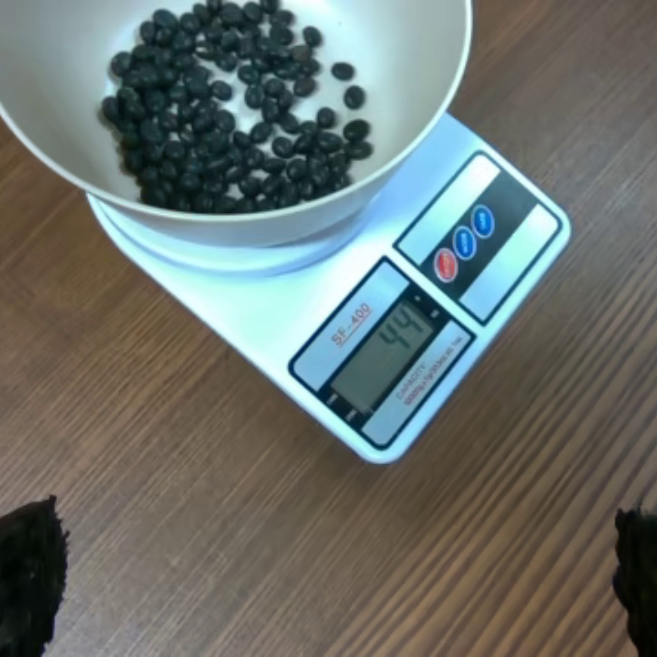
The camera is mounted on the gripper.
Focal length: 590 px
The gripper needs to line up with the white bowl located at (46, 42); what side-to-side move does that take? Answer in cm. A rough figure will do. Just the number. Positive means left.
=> 11
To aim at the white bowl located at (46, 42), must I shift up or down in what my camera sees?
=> up
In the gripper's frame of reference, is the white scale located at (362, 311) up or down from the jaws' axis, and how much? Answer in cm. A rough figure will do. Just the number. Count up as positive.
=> -4
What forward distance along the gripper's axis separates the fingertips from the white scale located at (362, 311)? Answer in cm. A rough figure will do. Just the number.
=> 17
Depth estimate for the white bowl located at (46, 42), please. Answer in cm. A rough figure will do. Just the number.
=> 22
